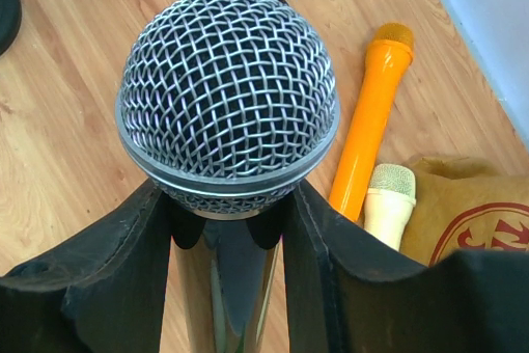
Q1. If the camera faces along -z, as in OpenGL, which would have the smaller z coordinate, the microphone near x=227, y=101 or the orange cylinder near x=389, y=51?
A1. The orange cylinder

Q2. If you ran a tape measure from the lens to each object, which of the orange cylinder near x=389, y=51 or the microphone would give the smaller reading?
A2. The microphone

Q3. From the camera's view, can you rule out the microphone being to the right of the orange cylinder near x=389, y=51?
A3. Yes

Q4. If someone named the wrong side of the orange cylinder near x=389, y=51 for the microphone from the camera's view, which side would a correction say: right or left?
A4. Left

